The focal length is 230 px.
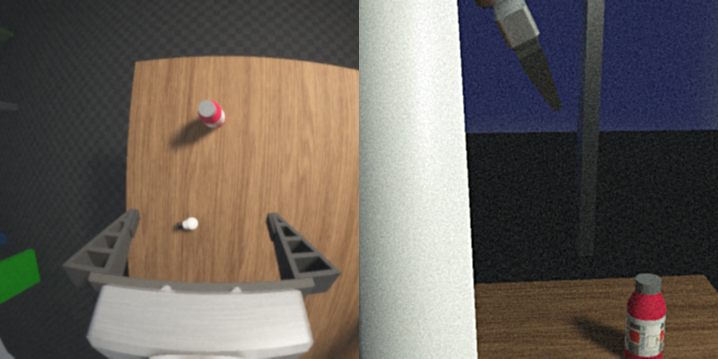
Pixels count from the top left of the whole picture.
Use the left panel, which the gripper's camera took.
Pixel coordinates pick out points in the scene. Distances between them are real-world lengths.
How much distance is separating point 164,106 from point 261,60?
253 millimetres

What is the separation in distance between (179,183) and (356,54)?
1.504 metres

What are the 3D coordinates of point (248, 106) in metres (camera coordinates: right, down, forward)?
(0.149, -0.159, 0.462)

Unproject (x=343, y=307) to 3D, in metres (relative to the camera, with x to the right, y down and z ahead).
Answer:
(0.428, 0.349, 0.423)

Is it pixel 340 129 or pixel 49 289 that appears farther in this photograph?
pixel 49 289

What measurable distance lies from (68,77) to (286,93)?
1.848 m

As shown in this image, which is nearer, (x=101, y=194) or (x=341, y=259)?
(x=341, y=259)

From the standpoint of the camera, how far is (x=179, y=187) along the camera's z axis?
524 mm

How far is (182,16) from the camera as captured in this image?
4.378ft

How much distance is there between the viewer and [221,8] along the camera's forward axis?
4.089 ft

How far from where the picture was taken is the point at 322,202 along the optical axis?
0.430m

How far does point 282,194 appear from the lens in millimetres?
457

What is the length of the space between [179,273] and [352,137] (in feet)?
1.752

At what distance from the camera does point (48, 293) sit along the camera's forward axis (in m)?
2.018

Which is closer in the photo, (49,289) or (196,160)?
(196,160)

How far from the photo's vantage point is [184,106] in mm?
504

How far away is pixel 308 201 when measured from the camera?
1.443 feet
